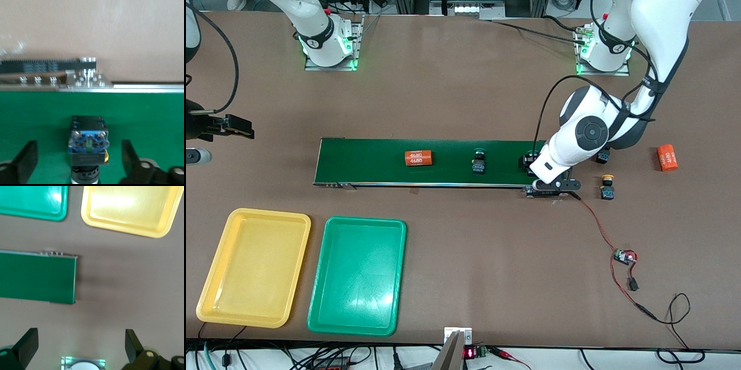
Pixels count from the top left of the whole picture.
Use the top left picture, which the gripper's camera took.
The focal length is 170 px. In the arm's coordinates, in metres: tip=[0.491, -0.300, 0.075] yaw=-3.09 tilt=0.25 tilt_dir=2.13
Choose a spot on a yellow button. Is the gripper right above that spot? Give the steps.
Yellow button: at (88, 142)
Spot straight below the gripper: (80, 145)
Gap right in the image ≈ 0.007 m
Gap up in the image ≈ 0.007 m
Image right, in the arm's axes = (cos(yaw), sin(yaw)) = (cos(-3.09), sin(-3.09)) = (-0.999, -0.052)
Image up, in the arm's axes = (-sin(yaw), cos(yaw)) = (0.052, -0.999)
Move = gap right × image right + gap up × image up = 0.007 × (-0.999, -0.052) + 0.007 × (0.052, -0.999) = (-0.007, -0.007) m
Target = tip + move = (0.491, -0.300) + (-0.007, -0.007) = (0.484, -0.307) m
Length of the move = √((-0.007)² + (-0.007)²) = 0.010 m
Lined up (within 0.02 m)? 0.010 < 0.02, so yes
